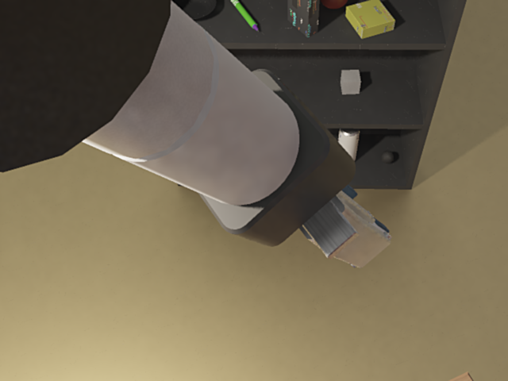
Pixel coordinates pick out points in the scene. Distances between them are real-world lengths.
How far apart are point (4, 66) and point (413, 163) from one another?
1578 mm

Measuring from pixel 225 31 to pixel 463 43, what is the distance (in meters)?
1.046

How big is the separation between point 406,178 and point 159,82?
161.7cm

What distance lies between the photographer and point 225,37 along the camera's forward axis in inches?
52.47

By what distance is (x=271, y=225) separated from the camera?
0.258 metres

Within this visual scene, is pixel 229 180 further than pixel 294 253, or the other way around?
pixel 294 253

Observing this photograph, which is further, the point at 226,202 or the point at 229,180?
the point at 226,202

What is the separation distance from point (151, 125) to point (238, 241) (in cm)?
148.0

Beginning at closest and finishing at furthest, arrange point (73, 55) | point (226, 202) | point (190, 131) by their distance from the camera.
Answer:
1. point (73, 55)
2. point (190, 131)
3. point (226, 202)

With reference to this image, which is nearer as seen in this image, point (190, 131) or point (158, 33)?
point (158, 33)

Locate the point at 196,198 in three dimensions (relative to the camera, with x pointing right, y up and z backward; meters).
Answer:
(-0.160, -0.023, -1.728)

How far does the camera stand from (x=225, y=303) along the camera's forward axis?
5.055ft

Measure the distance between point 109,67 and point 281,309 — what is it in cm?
143.1

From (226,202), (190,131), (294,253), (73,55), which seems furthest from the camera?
(294,253)

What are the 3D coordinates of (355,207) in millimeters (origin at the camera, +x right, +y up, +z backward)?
(51, -9, -315)

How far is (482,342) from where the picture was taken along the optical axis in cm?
145.9

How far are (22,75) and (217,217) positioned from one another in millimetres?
143

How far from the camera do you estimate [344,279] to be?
1568 mm

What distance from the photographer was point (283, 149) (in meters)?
0.230

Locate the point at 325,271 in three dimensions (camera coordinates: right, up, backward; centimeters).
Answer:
(18.3, -20.7, -158.2)

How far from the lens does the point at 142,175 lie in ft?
5.852

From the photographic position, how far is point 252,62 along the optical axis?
161.3 centimetres

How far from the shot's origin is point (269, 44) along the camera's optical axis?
1321 millimetres
